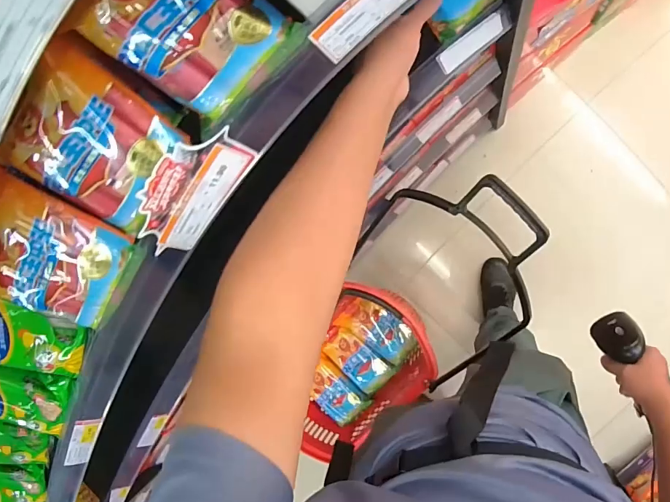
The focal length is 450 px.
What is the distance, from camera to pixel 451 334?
3.967 ft

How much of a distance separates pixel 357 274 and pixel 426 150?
1.568ft

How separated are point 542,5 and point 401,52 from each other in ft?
1.485

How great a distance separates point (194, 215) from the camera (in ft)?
1.147

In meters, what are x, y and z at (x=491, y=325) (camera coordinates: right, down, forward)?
(0.414, 0.200, 1.126)

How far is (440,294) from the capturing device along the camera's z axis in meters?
1.242

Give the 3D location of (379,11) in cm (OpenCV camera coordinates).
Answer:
(1.9, -17.7, 29.8)

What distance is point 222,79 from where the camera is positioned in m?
0.283

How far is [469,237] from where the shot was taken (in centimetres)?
118.9

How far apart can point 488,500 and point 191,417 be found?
0.720ft

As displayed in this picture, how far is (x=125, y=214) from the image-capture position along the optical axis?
320mm

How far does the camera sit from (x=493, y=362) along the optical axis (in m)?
0.466

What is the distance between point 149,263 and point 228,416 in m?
0.158

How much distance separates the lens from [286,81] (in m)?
0.312

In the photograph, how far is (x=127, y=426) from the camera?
1.704 ft

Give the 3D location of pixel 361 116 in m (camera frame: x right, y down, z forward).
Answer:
(0.016, -0.107, 0.347)

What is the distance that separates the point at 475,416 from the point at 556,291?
988mm
